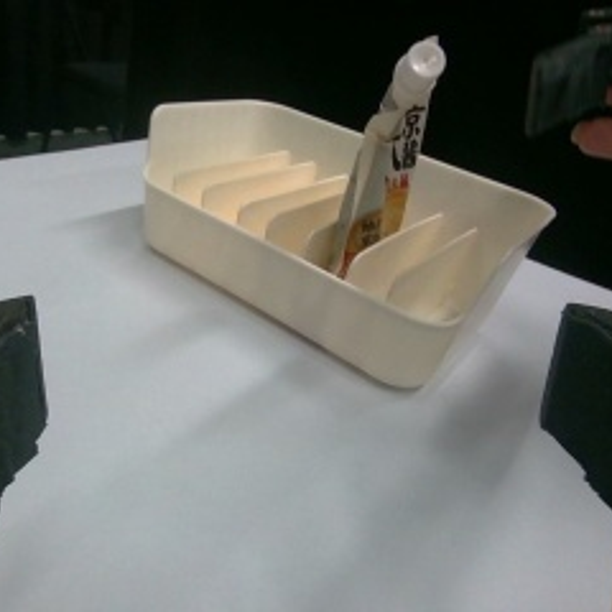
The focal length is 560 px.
Suppose the image is cut down the middle and the two halves trade places. Would the white cap at (419, 67) then sit in the right-hand half?
a. no b. yes
-> a
Which half of the photo, right or left, would you crop off to get rid of the white cap at (419, 67)?
a. left b. right
-> b
